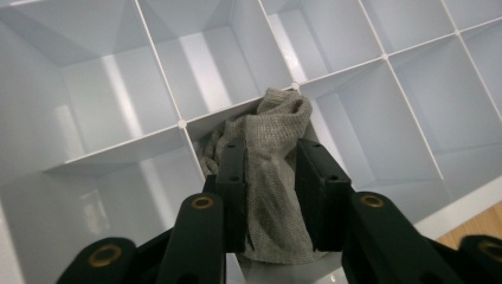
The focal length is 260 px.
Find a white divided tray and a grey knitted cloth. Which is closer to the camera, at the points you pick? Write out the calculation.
White divided tray: pixel (129, 73), depth ≈ 16.7 cm
Grey knitted cloth: pixel (270, 130), depth ≈ 11.0 cm
Depths: 11.0 < 16.7
Answer: grey knitted cloth
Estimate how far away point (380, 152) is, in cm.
17.6
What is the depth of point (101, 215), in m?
0.143
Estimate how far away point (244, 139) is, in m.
0.127
